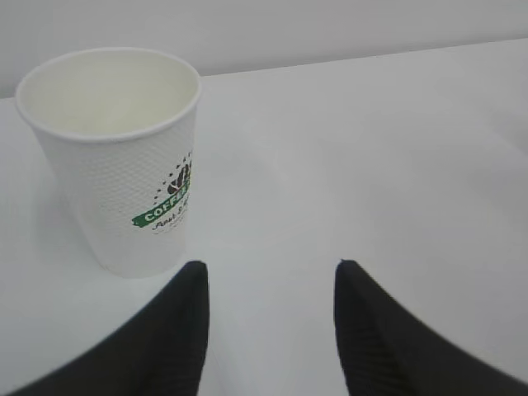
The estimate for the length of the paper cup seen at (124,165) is 11 cm.
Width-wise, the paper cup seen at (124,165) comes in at 7 cm.
